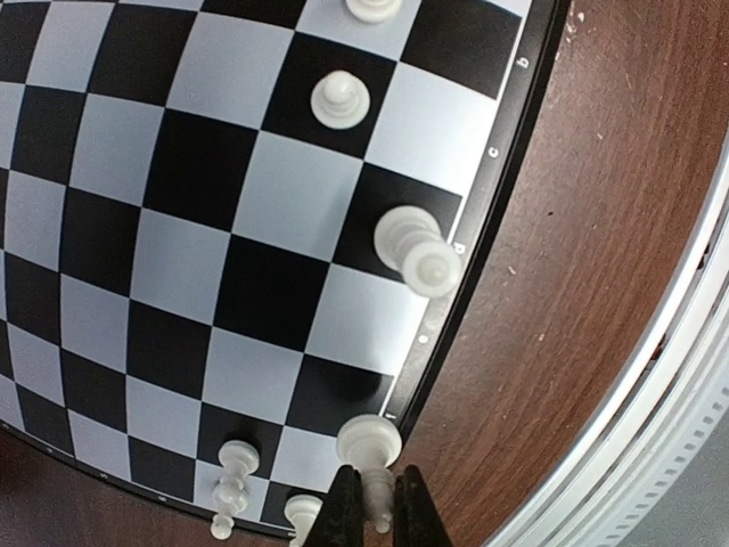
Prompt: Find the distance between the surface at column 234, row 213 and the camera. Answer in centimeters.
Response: Roughly 10.6 cm.

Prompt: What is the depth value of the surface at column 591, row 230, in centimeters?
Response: Roughly 13.4 cm.

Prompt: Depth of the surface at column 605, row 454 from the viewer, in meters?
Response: Roughly 0.173 m.

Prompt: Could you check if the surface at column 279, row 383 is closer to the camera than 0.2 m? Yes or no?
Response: Yes.

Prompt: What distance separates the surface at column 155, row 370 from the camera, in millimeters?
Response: Roughly 119 mm.

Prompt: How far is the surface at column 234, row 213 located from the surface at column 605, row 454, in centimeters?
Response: Roughly 21.6 cm.

